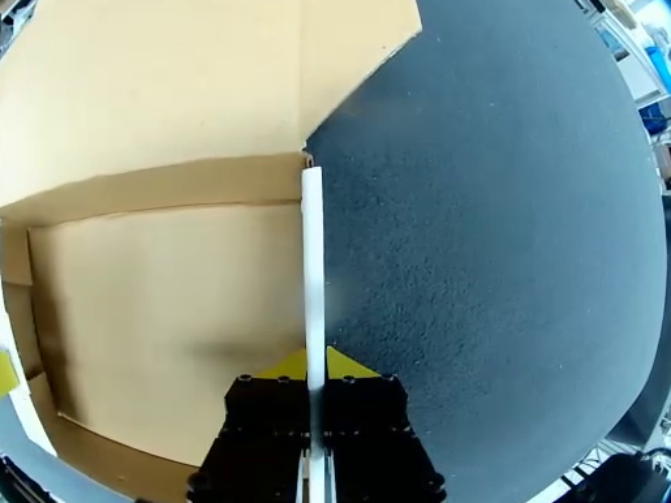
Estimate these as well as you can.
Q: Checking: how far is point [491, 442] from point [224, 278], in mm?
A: roughly 175 mm
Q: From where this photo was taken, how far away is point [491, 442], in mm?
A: roughly 116 mm
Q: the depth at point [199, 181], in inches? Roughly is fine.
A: roughly 4 in
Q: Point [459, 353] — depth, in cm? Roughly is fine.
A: roughly 11 cm
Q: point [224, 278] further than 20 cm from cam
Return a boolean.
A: false
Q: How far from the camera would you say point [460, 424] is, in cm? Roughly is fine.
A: roughly 11 cm
